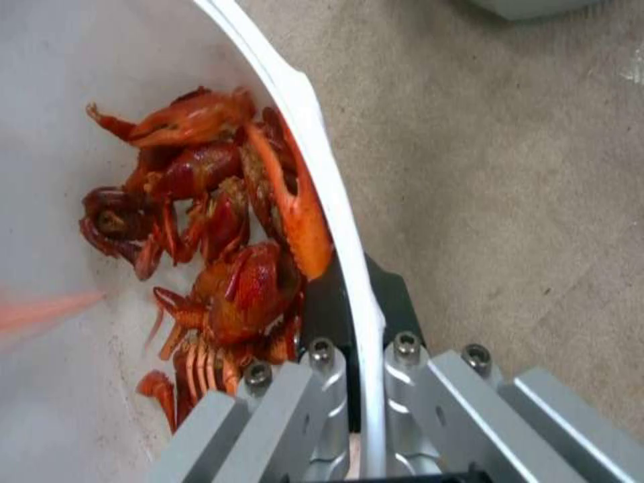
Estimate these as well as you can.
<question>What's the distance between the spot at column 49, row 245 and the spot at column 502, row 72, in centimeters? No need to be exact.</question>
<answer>Approximately 72 cm</answer>
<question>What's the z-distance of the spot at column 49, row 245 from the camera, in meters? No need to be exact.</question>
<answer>Approximately 0.19 m</answer>
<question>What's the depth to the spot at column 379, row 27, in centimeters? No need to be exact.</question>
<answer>Approximately 72 cm</answer>
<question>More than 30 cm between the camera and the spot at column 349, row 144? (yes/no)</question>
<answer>Yes</answer>
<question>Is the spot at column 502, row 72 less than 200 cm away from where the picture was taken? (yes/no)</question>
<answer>Yes</answer>
